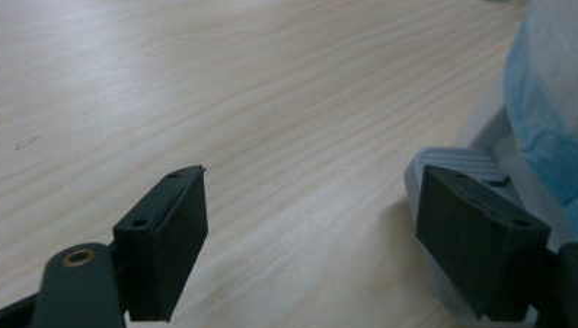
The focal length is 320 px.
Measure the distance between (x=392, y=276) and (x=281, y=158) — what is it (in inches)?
3.06

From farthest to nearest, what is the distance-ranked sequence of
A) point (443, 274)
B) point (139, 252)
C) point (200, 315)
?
point (200, 315)
point (443, 274)
point (139, 252)

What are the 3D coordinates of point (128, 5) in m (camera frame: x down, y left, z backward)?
(-0.123, 0.124, -0.241)

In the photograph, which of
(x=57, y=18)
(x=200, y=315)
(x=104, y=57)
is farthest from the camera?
(x=57, y=18)

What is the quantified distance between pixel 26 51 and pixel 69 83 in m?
0.047

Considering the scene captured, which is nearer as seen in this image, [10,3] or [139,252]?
[139,252]

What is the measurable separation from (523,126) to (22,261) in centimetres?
19.1

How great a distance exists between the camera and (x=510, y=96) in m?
0.089

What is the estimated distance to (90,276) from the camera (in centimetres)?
5.7

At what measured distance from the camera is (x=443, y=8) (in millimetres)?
272

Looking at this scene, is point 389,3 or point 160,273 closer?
point 160,273

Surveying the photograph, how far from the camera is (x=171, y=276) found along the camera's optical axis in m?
0.073

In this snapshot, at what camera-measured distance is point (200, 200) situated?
0.092 m

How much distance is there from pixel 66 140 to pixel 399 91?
0.646 feet

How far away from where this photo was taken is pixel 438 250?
0.287 ft

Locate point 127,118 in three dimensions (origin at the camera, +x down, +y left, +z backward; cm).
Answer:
(-2.5, 9.1, -17.6)

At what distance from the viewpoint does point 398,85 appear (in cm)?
20.9

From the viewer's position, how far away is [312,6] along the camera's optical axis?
25.8cm

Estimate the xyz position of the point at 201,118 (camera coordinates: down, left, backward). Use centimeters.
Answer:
(-2.6, 5.0, -18.0)

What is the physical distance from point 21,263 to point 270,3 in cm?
23.4

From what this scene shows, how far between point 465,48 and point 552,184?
0.197 metres

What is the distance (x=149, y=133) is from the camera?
171 mm

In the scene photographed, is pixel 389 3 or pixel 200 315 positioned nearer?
pixel 200 315
